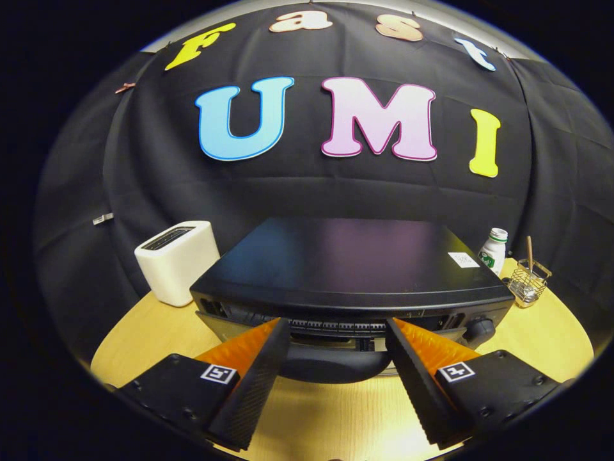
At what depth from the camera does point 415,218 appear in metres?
0.628

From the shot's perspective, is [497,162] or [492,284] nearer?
[492,284]

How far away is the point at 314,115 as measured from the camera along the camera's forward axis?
530 millimetres

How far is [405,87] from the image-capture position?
0.459 metres

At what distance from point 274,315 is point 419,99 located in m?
0.746

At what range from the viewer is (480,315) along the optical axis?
13.1 centimetres

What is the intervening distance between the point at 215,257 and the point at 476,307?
0.563 m

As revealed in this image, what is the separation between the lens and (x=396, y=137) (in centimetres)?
53.4

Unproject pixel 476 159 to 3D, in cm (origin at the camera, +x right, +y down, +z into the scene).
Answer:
(58.7, -30.6, 52.3)

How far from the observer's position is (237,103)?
51.8 cm

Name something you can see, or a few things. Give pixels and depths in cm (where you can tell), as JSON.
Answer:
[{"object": "black toaster oven", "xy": [348, 263], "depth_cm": 21.7}, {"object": "small wire holder", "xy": [528, 281]}, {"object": "wooden table", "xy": [540, 340]}, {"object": "knob", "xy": [479, 328], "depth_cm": 12.9}, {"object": "white slot toaster", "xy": [178, 260], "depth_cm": 38.2}, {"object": "dark curved door handle", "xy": [335, 369]}]

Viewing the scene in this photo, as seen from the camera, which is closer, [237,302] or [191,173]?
[237,302]

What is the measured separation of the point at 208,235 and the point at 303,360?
45.4 centimetres

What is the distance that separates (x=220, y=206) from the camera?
25.66 inches

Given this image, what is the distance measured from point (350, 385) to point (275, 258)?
0.767 feet

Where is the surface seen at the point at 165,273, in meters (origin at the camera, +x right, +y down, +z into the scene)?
(-0.302, 0.095, 0.357)

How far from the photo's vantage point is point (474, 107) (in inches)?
17.42

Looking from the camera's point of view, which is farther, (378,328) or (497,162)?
(497,162)
